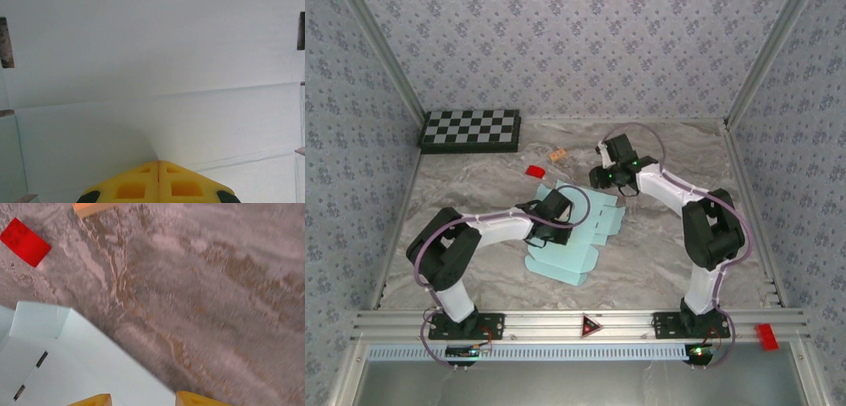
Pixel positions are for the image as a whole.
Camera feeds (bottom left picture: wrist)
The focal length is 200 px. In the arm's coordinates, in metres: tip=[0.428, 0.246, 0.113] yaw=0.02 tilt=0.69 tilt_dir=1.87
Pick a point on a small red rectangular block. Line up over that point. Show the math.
Small red rectangular block: at (23, 242)
Spot straight below the gripper: (166, 386)
Offset right in the image ≈ -0.151 m
Offset up in the image ≈ 0.158 m
Image right, in the arm's axes = (cos(yaw), sin(yaw)) = (cos(0.02), sin(0.02)) = (1.000, 0.020)
Image up, in the arm's axes = (-sin(yaw), cos(yaw)) = (-0.020, 1.000)
Move = offset right × image right + offset up × image up = -0.151 × (1.000, 0.020) + 0.158 × (-0.020, 1.000) = (-0.154, 0.155) m
Target = tip + move = (0.428, 0.246) + (-0.154, 0.155) = (0.274, 0.401) m
Distance to move = √((-0.154)² + 0.155²) = 0.218 m
Lined up before moving (within 0.02 m)? 0.218 ≥ 0.02, so no
